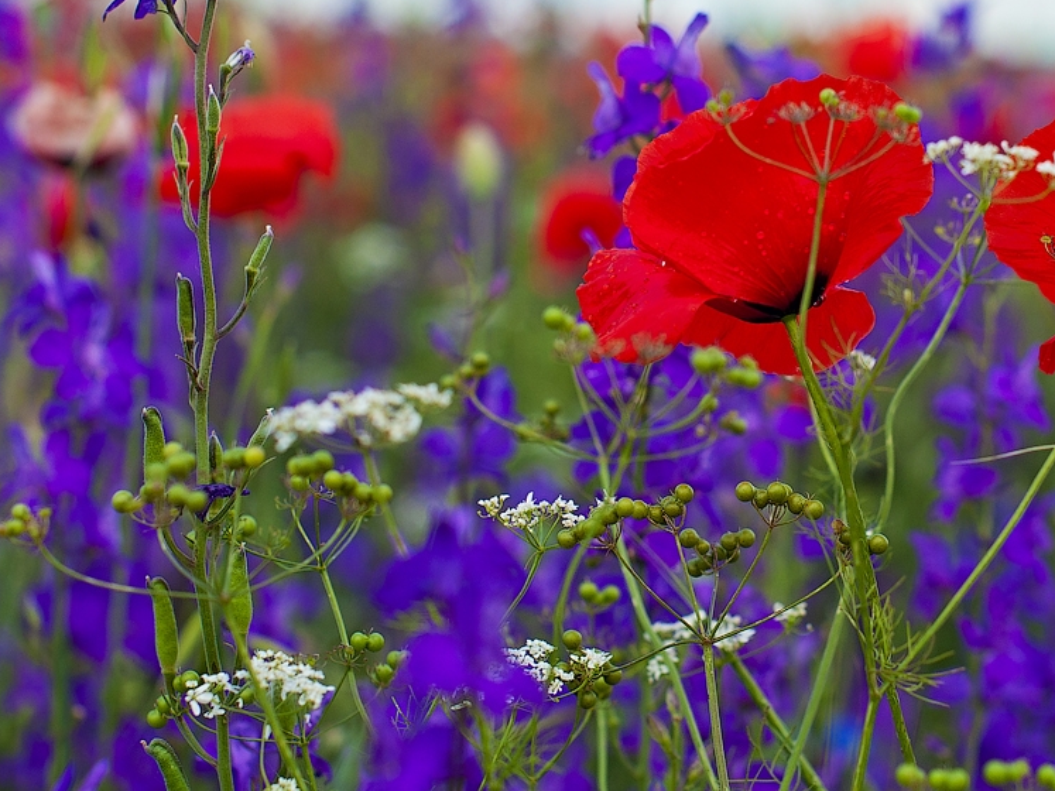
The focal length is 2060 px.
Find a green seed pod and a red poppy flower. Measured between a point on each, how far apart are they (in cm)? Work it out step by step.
Green seed pod: at (164, 629), depth ~ 36.4 cm
Red poppy flower: at (760, 225), depth ~ 36.3 cm
Offset across the image ~ 12.7 cm
Depth offset = 36.4 - 36.3 = 0.1 cm
Straight-line distance = sqrt(offset across the image**2 + depth offset**2) = sqrt(12.7**2 + 0.1**2) = 12.7 cm
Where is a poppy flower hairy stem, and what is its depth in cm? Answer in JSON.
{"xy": [1017, 510], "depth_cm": 32.0}
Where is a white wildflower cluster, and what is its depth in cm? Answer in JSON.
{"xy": [359, 415], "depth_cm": 36.3}
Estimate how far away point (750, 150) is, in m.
0.358
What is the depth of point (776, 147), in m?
0.363
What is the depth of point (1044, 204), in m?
0.370
